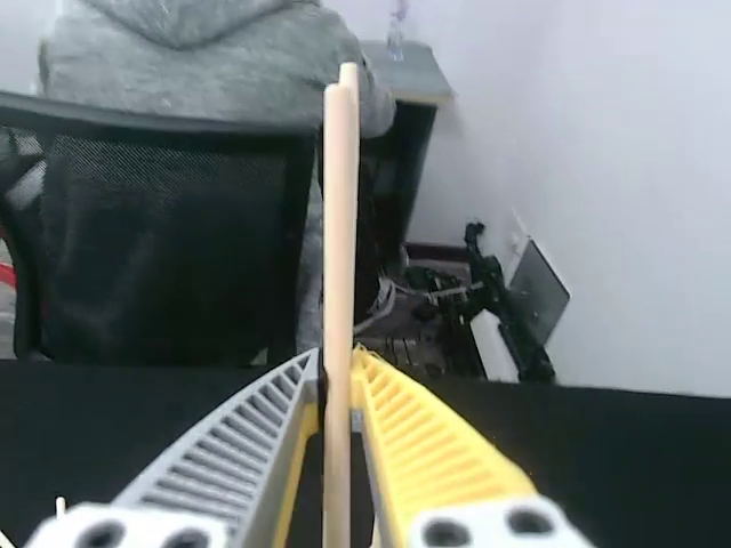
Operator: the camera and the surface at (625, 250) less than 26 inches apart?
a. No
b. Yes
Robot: a.
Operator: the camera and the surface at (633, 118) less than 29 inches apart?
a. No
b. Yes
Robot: a.
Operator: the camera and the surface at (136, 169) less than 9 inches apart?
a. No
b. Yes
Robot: a.
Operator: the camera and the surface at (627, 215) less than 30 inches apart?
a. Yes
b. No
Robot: b.
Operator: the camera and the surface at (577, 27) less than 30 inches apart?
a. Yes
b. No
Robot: b.
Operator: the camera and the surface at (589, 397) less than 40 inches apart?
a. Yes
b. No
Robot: a.
